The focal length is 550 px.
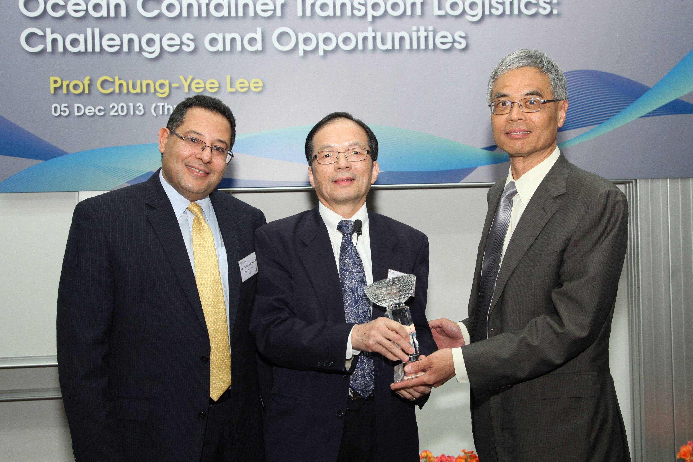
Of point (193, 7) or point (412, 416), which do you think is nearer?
point (412, 416)

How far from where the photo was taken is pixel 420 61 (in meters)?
3.17

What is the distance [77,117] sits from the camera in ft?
10.1

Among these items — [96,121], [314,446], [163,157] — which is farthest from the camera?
[96,121]

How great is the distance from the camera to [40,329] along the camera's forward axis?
3207 millimetres

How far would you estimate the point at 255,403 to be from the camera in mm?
2126

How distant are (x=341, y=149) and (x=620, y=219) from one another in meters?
0.97

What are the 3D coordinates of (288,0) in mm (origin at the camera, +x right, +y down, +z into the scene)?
(-328, -1312, 3141)

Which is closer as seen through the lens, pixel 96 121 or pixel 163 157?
pixel 163 157

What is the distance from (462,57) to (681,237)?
68.7 inches

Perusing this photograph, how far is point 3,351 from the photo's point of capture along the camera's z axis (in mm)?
3195

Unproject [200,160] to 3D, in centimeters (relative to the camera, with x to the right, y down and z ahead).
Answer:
(-55, -26, 207)

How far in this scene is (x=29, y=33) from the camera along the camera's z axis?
3.05 metres

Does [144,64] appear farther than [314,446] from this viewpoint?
Yes

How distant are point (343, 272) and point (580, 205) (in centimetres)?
83

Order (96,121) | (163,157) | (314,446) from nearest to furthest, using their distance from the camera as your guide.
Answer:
(314,446) → (163,157) → (96,121)

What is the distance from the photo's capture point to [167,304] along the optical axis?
6.33ft

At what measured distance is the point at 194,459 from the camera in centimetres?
188

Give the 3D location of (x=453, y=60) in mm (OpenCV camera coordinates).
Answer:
(616, -985, 3172)

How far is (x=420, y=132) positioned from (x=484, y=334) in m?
1.53

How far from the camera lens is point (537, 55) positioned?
1.96 m

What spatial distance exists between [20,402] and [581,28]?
160 inches

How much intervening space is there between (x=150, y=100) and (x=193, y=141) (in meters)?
1.18
